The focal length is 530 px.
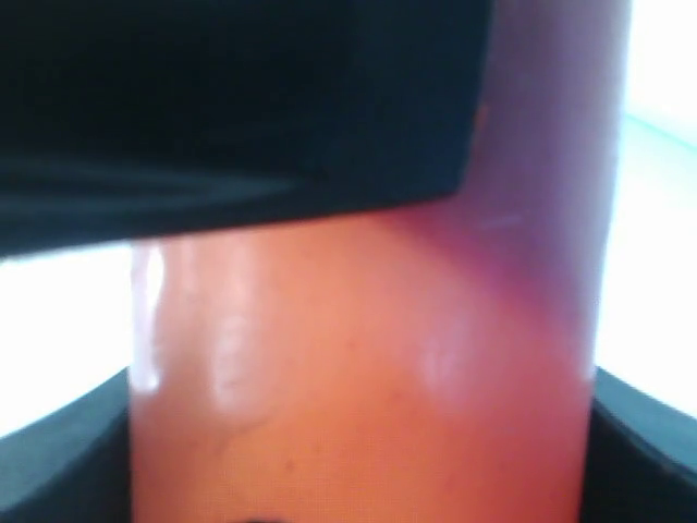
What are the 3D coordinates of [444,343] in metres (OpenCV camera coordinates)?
(0.012, 0.013, 0.065)

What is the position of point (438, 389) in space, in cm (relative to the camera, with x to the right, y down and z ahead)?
(1.1, 1.9, 6.6)

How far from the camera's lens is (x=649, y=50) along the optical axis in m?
0.36

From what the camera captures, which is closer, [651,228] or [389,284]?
[389,284]

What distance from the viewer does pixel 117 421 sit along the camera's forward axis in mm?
80

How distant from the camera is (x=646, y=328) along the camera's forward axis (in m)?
0.36

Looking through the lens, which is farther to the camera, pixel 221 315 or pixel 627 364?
pixel 627 364

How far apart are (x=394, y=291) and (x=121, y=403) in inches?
2.02

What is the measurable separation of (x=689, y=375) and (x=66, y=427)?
39.2cm

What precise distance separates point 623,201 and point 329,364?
0.38m

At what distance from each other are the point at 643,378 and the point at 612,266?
76 millimetres

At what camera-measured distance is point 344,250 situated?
0.205 ft

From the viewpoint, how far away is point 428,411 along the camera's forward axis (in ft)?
0.22

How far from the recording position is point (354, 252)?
0.205 ft

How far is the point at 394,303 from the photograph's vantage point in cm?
6.3

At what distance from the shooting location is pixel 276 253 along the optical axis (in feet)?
0.21

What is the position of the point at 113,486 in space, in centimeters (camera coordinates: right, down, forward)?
(-3.4, 3.6, 7.9)

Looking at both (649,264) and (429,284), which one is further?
(649,264)

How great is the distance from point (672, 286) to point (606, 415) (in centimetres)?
33.4

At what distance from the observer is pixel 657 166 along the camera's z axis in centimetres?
42.7
